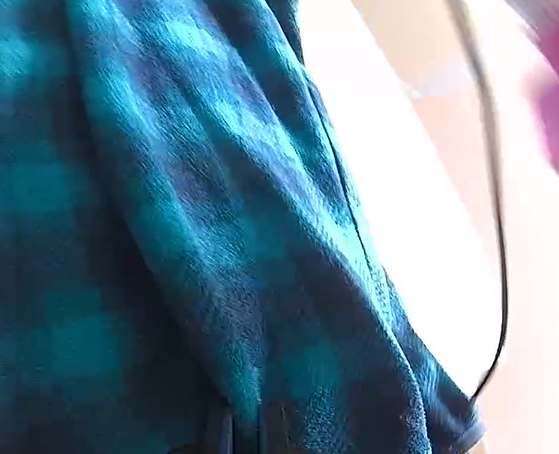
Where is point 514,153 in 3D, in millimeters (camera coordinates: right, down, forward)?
(579, -198, 1032)

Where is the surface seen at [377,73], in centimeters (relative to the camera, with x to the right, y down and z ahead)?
(13.1, -20.8, 58.4)

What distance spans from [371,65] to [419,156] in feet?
0.450

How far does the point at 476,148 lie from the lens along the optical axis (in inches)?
41.80

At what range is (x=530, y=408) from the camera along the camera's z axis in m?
1.063

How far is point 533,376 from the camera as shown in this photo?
3.464 feet

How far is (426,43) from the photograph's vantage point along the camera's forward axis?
1.112 meters

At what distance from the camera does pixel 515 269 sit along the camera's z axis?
107.0 centimetres

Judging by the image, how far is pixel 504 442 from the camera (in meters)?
1.108

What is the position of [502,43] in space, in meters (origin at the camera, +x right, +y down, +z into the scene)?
(0.558, -0.480, 1.002)

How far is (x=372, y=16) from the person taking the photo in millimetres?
1191

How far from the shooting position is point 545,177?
39.18 inches

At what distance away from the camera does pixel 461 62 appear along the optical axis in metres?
1.062

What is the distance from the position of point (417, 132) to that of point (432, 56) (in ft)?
2.069

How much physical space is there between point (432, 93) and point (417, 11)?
23.8cm
